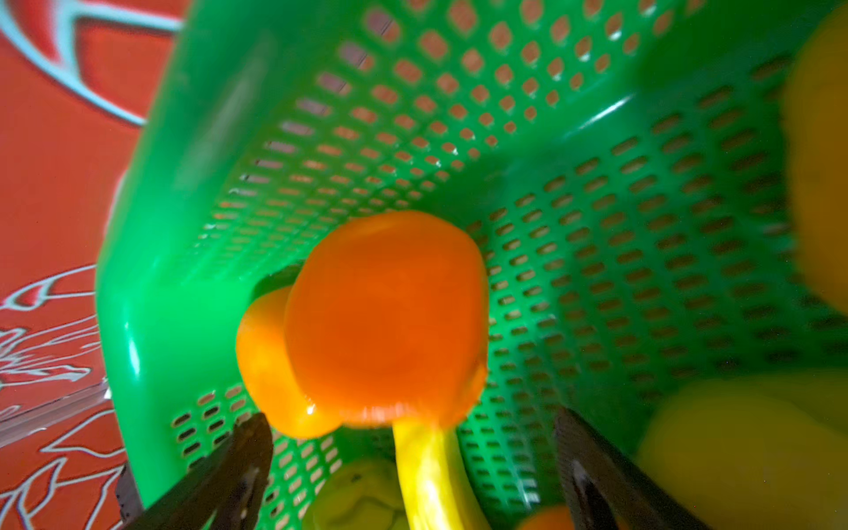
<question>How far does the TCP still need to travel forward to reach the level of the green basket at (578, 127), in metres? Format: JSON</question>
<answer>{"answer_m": 0.050}</answer>
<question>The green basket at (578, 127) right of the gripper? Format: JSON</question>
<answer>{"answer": true}</answer>
